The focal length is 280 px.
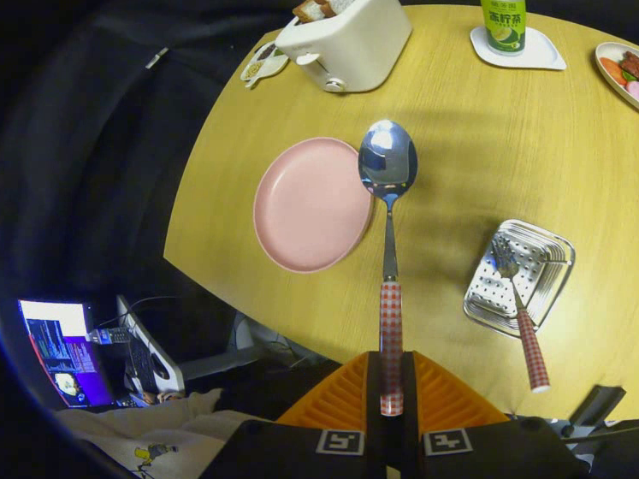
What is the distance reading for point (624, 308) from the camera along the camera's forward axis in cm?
16.3

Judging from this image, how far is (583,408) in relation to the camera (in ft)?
0.527

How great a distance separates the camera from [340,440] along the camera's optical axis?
2.39 inches

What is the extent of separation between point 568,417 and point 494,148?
0.426m

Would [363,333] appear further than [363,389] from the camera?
Yes

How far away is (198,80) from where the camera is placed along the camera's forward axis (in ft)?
2.801

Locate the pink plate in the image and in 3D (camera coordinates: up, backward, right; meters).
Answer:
(310, 204), at (0.058, -0.414, -0.015)

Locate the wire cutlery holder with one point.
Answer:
(521, 277)

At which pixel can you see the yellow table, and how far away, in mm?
(611, 210), 187 mm

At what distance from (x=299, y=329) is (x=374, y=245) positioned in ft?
0.624

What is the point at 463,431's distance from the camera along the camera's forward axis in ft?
0.179

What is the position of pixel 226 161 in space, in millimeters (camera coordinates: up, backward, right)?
(189, -566, -211)

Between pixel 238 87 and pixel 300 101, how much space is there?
0.283m

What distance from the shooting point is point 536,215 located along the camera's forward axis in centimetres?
24.6

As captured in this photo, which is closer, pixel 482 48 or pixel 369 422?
pixel 369 422

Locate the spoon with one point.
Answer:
(388,210)

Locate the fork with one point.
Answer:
[521, 313]

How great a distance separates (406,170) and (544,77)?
0.344m

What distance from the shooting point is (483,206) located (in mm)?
283

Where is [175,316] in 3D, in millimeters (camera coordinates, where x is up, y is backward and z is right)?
(-390, -1162, -707)

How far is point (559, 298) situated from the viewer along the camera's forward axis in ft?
0.708

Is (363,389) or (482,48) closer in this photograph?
(363,389)
